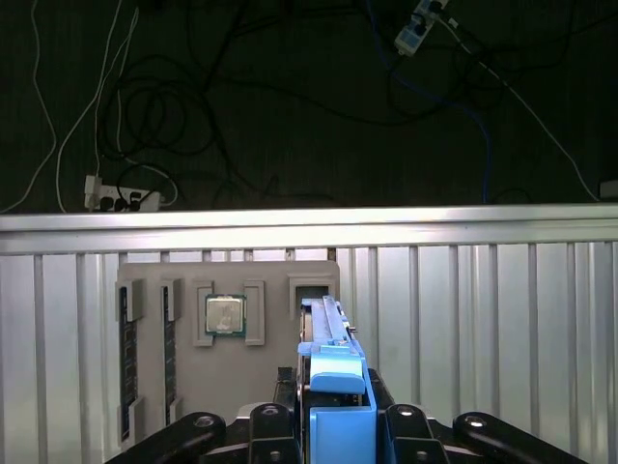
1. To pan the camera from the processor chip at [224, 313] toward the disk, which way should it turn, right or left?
Right
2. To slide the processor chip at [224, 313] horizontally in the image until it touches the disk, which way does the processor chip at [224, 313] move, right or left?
Right
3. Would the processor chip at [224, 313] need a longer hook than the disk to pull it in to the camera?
Yes
